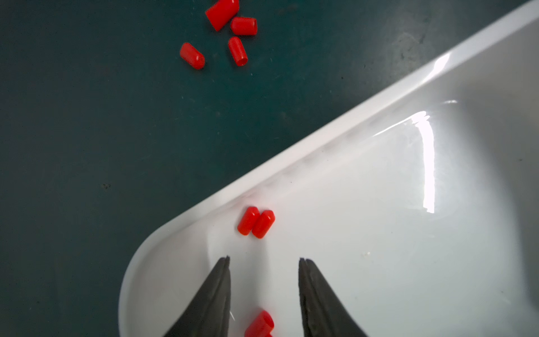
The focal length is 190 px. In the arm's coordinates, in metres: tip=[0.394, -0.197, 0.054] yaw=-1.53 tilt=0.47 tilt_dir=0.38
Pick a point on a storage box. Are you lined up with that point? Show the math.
Storage box: at (320, 136)
Spot straight below the gripper: (277, 237)
Gap right in the picture ≈ 0.023 m
Gap up in the picture ≈ 0.060 m
Picture right, in the arm's axes = (cos(yaw), sin(yaw)) = (cos(-1.53), sin(-1.53)) = (0.041, -0.999)
Picture up, in the arm's axes = (-sin(yaw), cos(yaw)) = (0.999, 0.041)
Move = gap right × picture right + gap up × picture up = 0.023 × (0.041, -0.999) + 0.060 × (0.999, 0.041) = (0.061, -0.021) m
Target = tip + move = (0.394, -0.197) + (0.061, -0.021) = (0.455, -0.218) m
Distance to move = √(0.061² + (-0.021)²) = 0.065 m
Lined up (within 0.02 m)? 0.065 ≥ 0.02, so no
